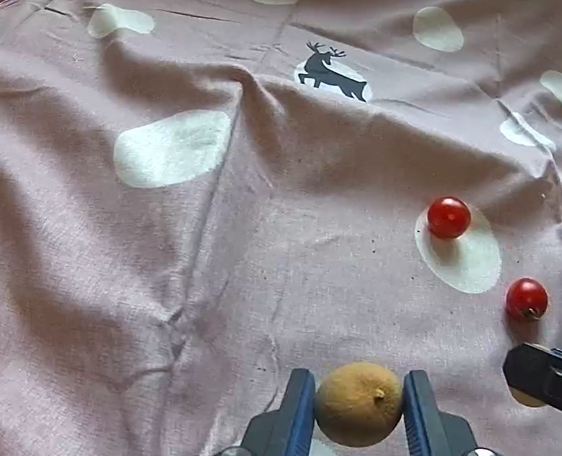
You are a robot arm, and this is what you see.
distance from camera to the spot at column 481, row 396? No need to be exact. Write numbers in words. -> eighteen centimetres
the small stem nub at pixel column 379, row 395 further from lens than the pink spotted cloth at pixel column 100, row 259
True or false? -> false
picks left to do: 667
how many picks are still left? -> 667 picks left
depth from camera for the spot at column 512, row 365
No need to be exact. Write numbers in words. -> twelve centimetres
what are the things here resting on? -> they're on a wrinkled, dusty pink cloth with pale spots.
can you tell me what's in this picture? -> a gripper is around a round brownish fruit-like object, with two small shiny red tomatoes nearby on a creased, spotted cloth.
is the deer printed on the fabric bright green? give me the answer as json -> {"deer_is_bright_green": false, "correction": "the printed deer is dark grey"}
